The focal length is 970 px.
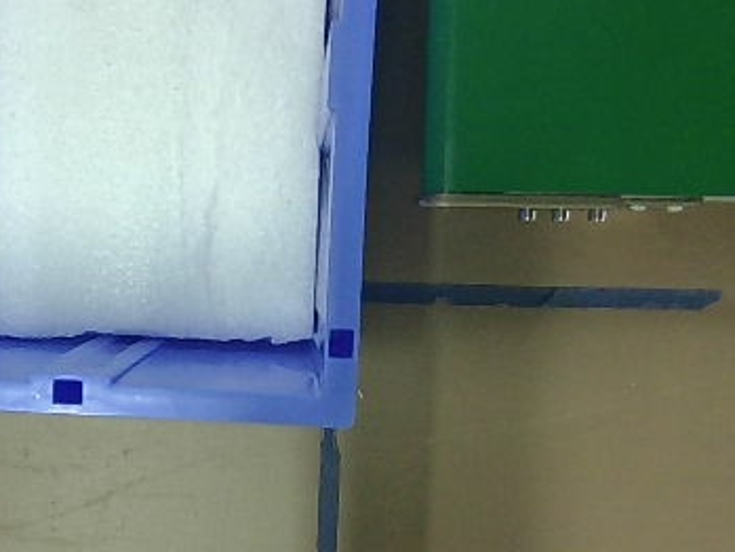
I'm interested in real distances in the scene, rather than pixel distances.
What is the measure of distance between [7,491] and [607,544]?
29.9 cm

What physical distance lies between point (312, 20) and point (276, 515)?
0.236 metres

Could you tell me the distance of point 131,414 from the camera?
1.092ft

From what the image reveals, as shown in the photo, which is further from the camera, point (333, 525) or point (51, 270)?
point (333, 525)

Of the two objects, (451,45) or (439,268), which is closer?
(451,45)

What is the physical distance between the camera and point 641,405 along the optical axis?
48.7 centimetres

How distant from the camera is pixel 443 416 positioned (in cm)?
48.0

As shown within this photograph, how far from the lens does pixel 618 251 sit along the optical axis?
19.01 inches

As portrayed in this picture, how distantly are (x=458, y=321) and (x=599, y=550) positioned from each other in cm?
13.4

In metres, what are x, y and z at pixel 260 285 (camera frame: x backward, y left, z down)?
(-0.441, 0.049, 0.004)

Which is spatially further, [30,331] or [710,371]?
[710,371]

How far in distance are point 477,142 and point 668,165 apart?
78mm

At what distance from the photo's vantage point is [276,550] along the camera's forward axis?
47.7cm

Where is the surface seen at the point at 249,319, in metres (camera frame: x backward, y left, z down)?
(-0.440, 0.054, 0.020)

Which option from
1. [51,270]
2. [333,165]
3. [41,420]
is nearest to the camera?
[333,165]

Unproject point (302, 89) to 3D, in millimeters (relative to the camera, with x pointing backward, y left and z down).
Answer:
(-439, 30, -83)

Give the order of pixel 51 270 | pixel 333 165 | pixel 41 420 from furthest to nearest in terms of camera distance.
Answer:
pixel 41 420
pixel 51 270
pixel 333 165

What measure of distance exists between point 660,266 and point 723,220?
0.036 m

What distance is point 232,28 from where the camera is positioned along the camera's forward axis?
17.20 inches

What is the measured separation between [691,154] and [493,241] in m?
0.101

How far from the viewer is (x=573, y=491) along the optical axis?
0.487 metres

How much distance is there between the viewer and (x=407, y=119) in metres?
0.472

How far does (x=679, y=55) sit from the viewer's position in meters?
0.412
